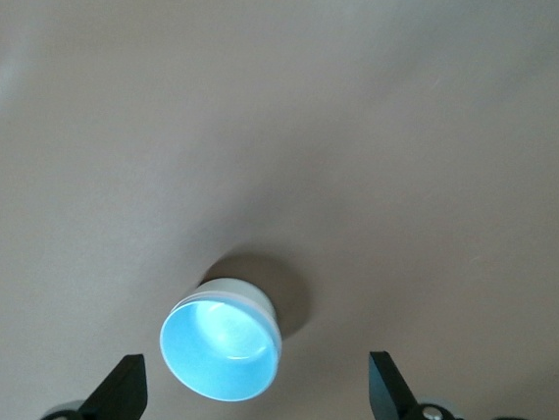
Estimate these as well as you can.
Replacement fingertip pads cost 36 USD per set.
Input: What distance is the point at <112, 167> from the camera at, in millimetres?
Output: approx. 364 millimeters
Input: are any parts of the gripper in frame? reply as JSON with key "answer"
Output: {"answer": "yes"}
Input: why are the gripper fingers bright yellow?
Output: They aren't yellow, the gripper fingers are black.
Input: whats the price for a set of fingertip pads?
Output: 36 USD per set
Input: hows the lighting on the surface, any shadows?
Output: The light is soft and fairly dim, with a dark shadow beside the round container.
